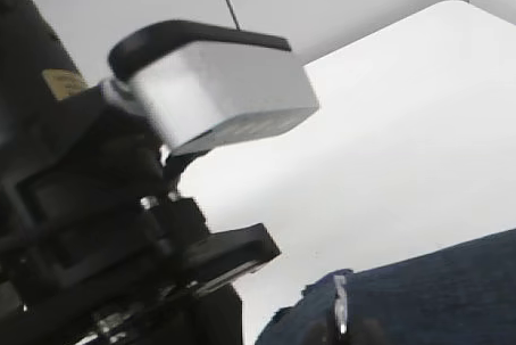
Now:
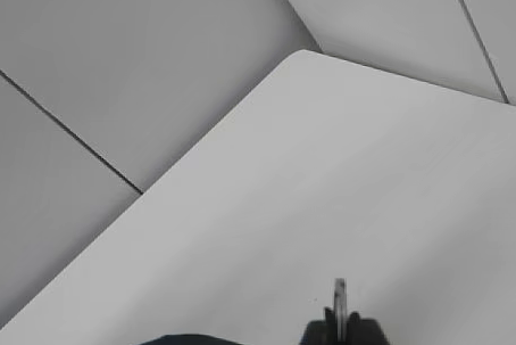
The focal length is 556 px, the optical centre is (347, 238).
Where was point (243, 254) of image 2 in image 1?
[393, 180]
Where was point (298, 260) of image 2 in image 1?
[461, 202]
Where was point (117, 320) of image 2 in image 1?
[236, 202]
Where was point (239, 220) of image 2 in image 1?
[383, 148]
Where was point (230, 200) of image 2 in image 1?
[370, 127]
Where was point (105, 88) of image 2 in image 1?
out of view
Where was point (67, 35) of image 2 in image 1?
out of view
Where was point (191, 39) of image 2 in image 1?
out of view
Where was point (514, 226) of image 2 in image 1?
out of view
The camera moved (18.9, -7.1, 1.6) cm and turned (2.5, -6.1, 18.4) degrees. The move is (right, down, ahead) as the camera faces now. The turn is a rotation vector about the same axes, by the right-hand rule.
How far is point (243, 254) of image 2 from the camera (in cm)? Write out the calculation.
Same point in image 1: (393, 180)
Lens distortion: small
Corrected for the turn = (393, 180) rotated by (-2.5, 6.1, -18.4) degrees = (435, 182)
Parallax in x = 435 - 243 = 192 px
Pixels from centre = 435 - 347 = 88 px
Depth = (focal length * move right - pixels from centre * move ahead) / parallax = (556 * 18.9 - 88 * 1.6) / 192 = (10508.4 - 140.8) / 192 = 10367.6 / 192 = 54.0 cm
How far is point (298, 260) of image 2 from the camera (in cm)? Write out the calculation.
Same point in image 1: (461, 202)
Lens distortion: small
Corrected for the turn = (461, 202) rotated by (-2.5, 6.1, -18.4) degrees = (509, 181)
Parallax in x = 509 - 298 = 211 px
Pixels from centre = 509 - 347 = 162 px
Depth = (focal length * move right - pixels from centre * move ahead) / parallax = (556 * 18.9 - 162 * 1.6) / 211 = (10508.4 - 259.2) / 211 = 10249.2 / 211 = 48.6 cm
